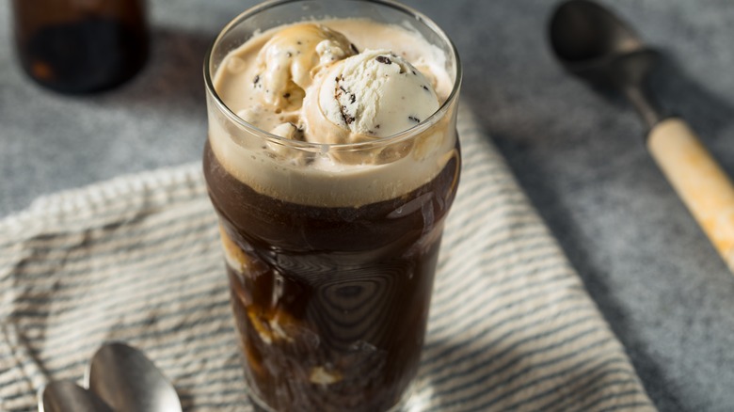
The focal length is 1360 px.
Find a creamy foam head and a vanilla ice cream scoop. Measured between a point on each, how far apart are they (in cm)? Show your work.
Creamy foam head: at (316, 130), depth ≈ 46.3 cm
Vanilla ice cream scoop: at (376, 94), depth ≈ 45.9 cm
Gap across the image ≈ 2.4 cm
Depth gap = 46.3 - 45.9 = 0.4 cm
Total distance = sqrt(gap across the image^2 + depth gap^2) = sqrt(2.4^2 + 0.4^2) = 2.4 cm
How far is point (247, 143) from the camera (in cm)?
46.7
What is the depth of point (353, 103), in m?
0.457
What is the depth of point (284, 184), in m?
0.466
